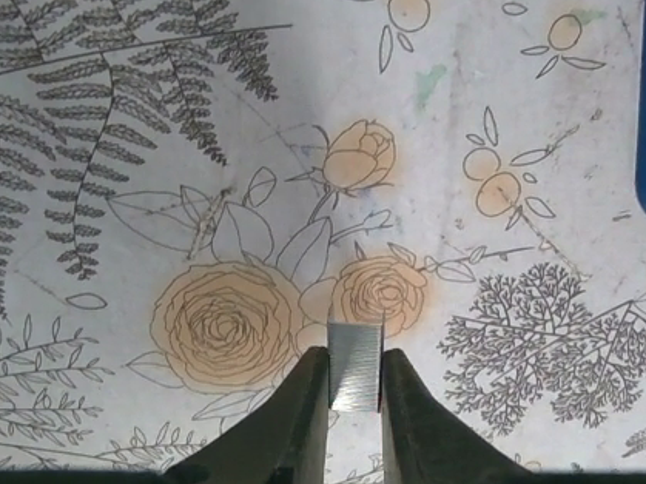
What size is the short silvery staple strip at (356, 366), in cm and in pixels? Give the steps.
True size ≈ 2.2 cm
Edges: (356, 322), (356, 412)
Size in the image = 412 − 322 = 90 px
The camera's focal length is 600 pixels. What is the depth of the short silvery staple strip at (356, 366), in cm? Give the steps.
Depth = focal length × true size / size in the image = 600 × 2.2 / 90 = 14.7 cm
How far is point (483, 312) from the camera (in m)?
0.174
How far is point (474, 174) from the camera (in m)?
0.155
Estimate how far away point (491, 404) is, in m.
0.190
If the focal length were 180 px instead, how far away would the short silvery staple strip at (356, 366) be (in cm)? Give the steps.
Depth = focal length × true size / size in the image = 180 × 2.2 / 90 = 4.4 cm
